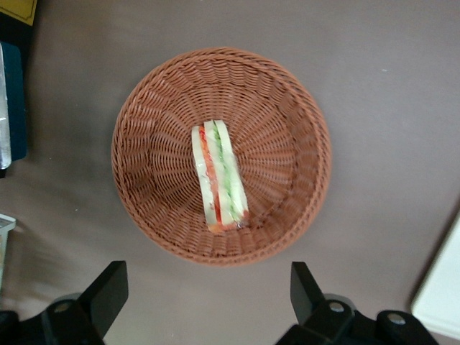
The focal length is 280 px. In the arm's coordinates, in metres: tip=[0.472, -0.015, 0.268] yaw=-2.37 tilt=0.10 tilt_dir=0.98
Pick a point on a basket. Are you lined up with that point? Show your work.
Basket: at (287, 108)
Where the gripper would land: (234, 195)
Gap right in the image ≈ 0.065 m
Gap up in the image ≈ 0.101 m
Image right, in the arm's axes = (cos(yaw), sin(yaw)) = (cos(-2.37), sin(-2.37)) = (-0.717, -0.697)
Image up, in the arm's axes = (-sin(yaw), cos(yaw)) = (0.697, -0.717)
Move = gap right * image right + gap up * image up = 0.065 * (-0.717, -0.697) + 0.101 * (0.697, -0.717) = (0.024, -0.118) m
New position = tip + move = (0.472, -0.015) + (0.024, -0.118) = (0.496, -0.133) m
Length of the move = sqrt(0.024^2 + (-0.118)^2) = 0.120 m
Lined up (within 0.02 m)? 0.120 >= 0.02, so no
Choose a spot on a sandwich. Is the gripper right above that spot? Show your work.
Sandwich: at (219, 176)
Where the gripper would land: (234, 195)
Gap right in the image ≈ -0.019 m
Gap up in the image ≈ 0.019 m
Image right, in the arm's axes = (cos(yaw), sin(yaw)) = (cos(-2.37), sin(-2.37)) = (-0.717, -0.697)
Image up, in the arm's axes = (-sin(yaw), cos(yaw)) = (0.697, -0.717)
Move = gap right * image right + gap up * image up = -0.019 * (-0.717, -0.697) + 0.019 * (0.697, -0.717) = (0.027, 0.000) m
New position = tip + move = (0.472, -0.015) + (0.027, 0.000) = (0.499, -0.015) m
Length of the move = sqrt(0.027^2 + 0.000^2) = 0.027 m
Lined up (within 0.02 m)? 0.027 >= 0.02, so no
